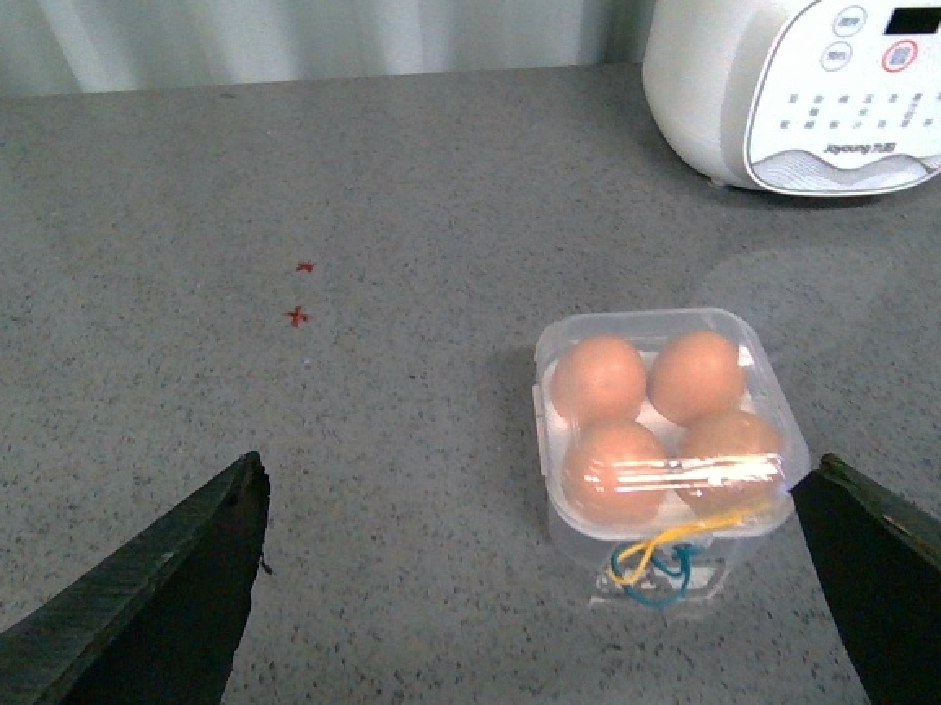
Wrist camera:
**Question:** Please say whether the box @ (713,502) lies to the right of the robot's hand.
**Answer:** Yes.

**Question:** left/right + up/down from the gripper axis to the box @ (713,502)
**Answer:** Right by 8.3cm, then down by 10.7cm.

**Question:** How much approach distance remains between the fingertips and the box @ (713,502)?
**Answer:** 10.6cm.

